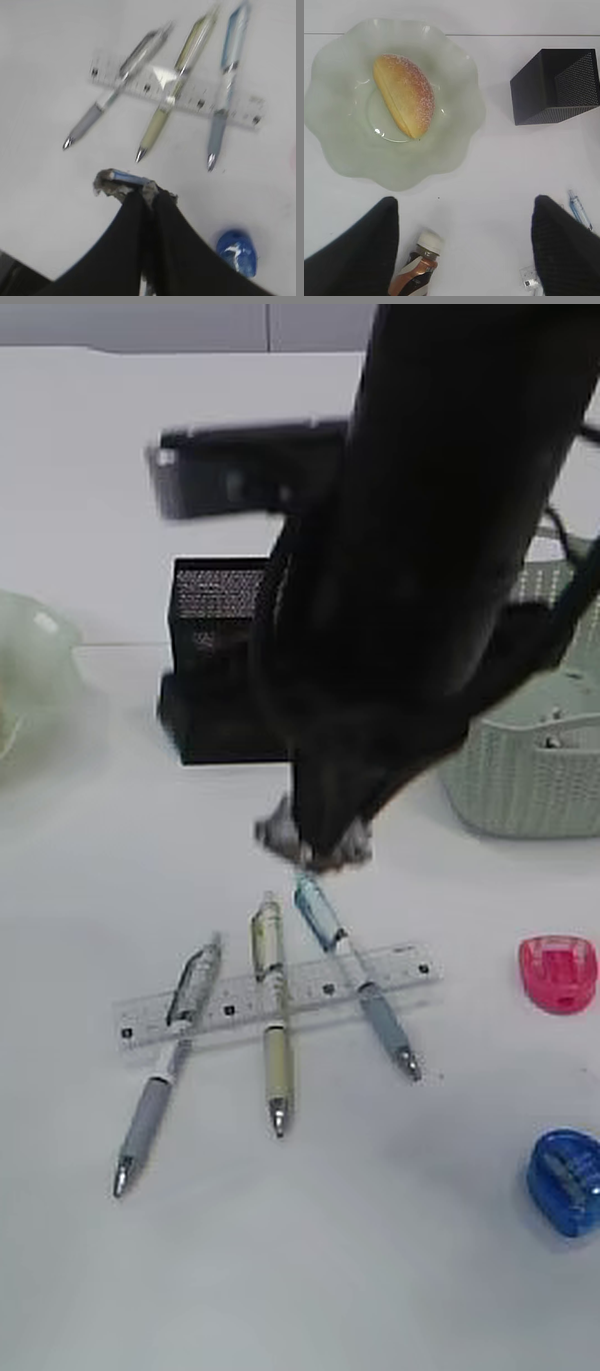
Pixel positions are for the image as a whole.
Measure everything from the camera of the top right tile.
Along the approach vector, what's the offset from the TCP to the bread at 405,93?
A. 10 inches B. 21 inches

A.

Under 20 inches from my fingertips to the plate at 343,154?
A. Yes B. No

A.

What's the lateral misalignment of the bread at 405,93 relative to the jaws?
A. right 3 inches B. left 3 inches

B.

